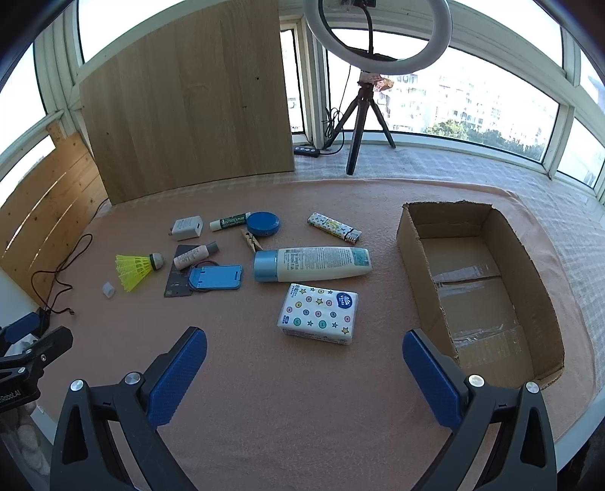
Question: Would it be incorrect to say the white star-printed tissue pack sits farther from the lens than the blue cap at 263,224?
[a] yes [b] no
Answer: a

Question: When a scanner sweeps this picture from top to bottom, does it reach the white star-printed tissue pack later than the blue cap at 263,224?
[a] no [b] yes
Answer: b

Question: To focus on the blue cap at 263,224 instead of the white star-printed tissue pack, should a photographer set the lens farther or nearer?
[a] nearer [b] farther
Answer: b

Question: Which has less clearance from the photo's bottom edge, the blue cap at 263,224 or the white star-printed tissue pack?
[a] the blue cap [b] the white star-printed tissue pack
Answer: b

